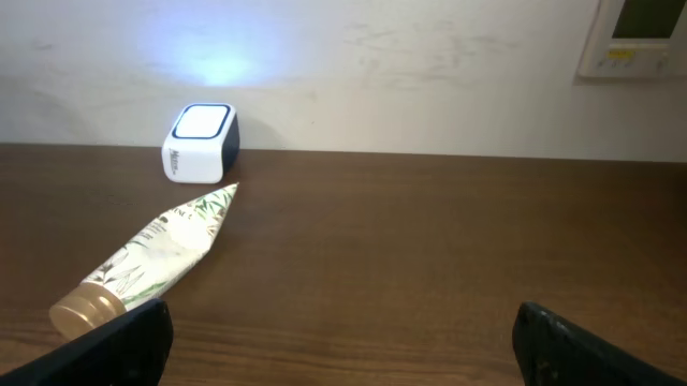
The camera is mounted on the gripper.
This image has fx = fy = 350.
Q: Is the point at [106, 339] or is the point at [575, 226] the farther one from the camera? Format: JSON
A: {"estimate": "point at [575, 226]"}
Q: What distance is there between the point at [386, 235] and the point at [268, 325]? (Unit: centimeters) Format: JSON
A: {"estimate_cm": 17.5}
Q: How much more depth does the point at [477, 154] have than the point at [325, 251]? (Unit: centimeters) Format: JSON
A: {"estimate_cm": 23.6}
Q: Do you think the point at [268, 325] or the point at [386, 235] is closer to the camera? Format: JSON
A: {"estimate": "point at [268, 325]"}
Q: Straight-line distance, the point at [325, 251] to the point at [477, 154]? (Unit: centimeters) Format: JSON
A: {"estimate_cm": 37.7}
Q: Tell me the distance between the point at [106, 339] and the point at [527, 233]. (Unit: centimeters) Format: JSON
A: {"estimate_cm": 44.5}
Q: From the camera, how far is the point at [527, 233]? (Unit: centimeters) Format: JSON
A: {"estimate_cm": 42.0}
